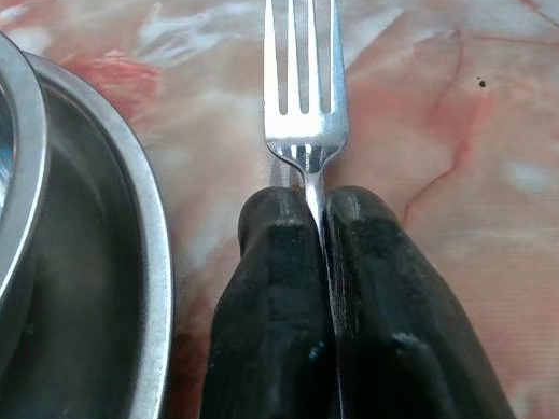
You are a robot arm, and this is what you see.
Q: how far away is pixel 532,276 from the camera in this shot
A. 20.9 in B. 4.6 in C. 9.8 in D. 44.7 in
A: B.
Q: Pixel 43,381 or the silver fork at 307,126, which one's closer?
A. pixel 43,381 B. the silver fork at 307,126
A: A.
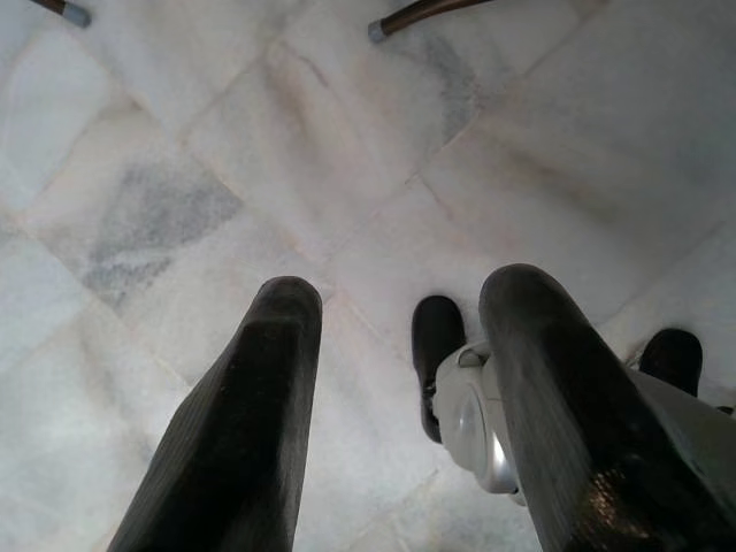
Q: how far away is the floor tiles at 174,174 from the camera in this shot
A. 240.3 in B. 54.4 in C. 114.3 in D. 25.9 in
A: D.
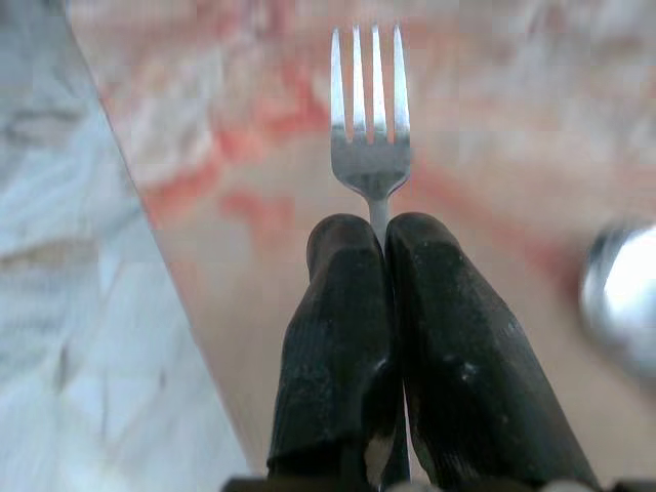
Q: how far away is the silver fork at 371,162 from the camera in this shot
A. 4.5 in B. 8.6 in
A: A.
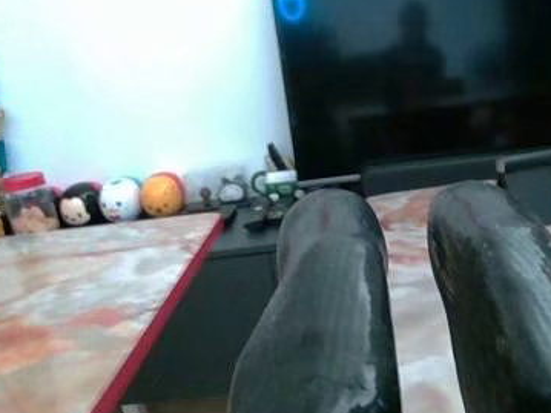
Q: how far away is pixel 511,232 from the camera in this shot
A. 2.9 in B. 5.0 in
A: A.
